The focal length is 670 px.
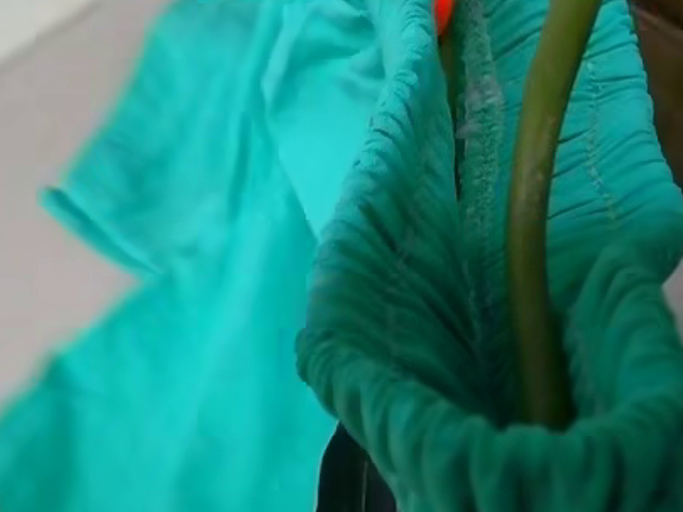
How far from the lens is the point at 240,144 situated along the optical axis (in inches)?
13.54

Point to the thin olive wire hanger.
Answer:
[541,183]

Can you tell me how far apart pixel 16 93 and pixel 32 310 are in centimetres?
15.1

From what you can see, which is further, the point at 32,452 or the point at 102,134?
the point at 102,134

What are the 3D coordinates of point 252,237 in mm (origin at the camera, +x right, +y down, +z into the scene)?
(-39, -8, 312)

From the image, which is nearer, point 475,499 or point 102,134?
point 475,499

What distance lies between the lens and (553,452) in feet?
0.275

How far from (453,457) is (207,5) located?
0.388 m

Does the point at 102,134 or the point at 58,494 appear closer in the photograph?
the point at 58,494

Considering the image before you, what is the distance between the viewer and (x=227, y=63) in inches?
15.17

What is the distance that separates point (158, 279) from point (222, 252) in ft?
0.103

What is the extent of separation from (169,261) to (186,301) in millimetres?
24

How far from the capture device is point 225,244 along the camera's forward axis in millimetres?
318

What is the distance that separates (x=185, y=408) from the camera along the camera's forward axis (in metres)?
0.279

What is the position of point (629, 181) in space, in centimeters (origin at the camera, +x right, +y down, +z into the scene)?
(4.1, -1.1, 9.3)

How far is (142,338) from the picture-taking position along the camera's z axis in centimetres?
30.2

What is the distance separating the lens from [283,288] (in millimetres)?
292

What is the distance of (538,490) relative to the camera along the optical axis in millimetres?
83
